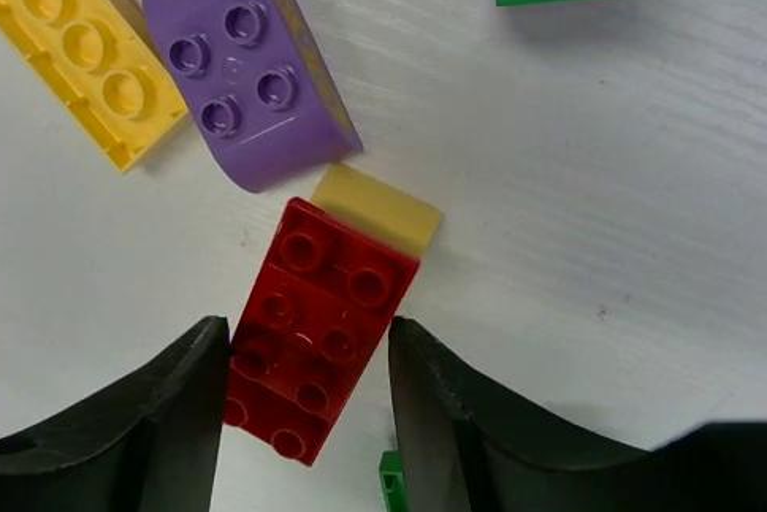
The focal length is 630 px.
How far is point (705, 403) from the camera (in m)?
0.165
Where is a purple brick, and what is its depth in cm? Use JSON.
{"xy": [249, 49], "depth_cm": 14.2}
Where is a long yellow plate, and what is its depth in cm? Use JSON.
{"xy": [35, 2], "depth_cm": 16.2}
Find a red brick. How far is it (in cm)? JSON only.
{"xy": [316, 327], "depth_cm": 14.2}
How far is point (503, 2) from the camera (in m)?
0.110
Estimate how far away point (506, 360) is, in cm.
17.5
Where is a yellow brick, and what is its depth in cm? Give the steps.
Location: (379, 208)
Edge pixels: (321, 181), (431, 236)
Size in pixels = √((431 − 321)² + (236 − 181)²) = 123 px
True size ≈ 3.1 cm
Depth = focal length × true size ÷ size in pixels = 630 × 3.1 ÷ 123 = 15.9 cm
